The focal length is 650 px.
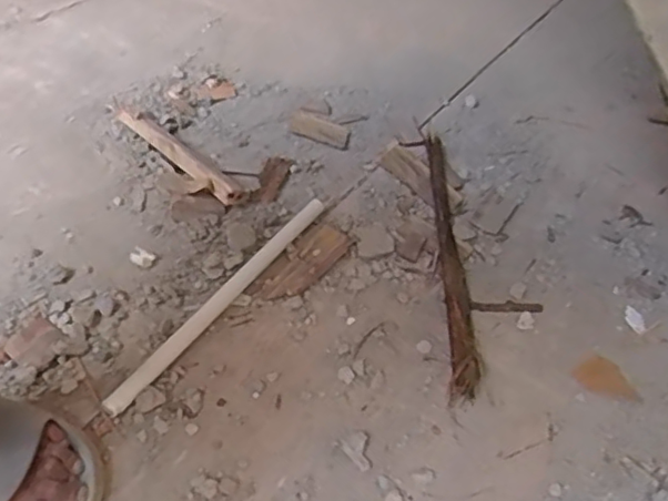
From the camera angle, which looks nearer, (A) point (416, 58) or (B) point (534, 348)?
(B) point (534, 348)

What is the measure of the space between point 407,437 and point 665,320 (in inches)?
12.77

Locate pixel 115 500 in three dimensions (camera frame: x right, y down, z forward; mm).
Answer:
(-198, 227, 594)

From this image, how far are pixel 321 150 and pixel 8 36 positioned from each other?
2.049 feet

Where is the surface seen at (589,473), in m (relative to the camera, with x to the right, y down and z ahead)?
(0.238, 0.208, 0.608)

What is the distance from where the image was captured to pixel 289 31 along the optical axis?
118.8cm

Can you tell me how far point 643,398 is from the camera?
0.662 metres

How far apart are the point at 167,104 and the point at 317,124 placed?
0.231 metres

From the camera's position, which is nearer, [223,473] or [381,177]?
[223,473]

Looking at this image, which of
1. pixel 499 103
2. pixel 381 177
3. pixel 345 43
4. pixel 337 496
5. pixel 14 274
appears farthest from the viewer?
pixel 345 43

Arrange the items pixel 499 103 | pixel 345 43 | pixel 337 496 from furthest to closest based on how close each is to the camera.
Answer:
pixel 345 43, pixel 499 103, pixel 337 496

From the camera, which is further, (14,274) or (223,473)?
(14,274)

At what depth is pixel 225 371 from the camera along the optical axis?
0.685 m

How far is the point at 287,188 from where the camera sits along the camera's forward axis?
881mm

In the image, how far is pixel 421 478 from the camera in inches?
23.72

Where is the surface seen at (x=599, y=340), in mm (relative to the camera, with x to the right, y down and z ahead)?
(287, 98, 708)

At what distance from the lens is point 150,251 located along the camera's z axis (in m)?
0.794

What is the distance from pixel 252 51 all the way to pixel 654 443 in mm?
862

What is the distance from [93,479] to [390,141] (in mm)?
605

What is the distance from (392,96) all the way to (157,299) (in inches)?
20.61

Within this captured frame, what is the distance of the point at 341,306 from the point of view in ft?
2.427

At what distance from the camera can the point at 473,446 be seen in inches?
24.74

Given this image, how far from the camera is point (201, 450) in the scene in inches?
24.64
